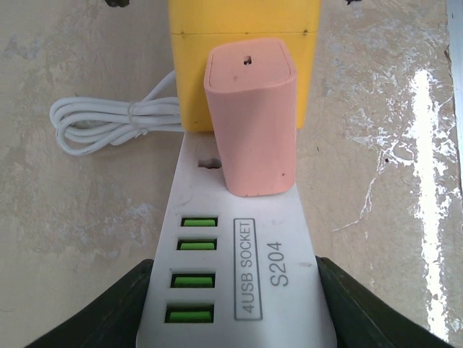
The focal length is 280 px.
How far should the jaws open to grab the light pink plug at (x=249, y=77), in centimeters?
2.5 cm

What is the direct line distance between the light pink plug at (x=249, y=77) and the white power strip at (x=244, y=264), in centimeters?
5.4 cm

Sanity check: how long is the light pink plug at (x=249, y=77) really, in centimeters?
5.6 cm

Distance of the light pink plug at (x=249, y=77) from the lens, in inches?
3.2 in

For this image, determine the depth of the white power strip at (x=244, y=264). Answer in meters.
0.083 m

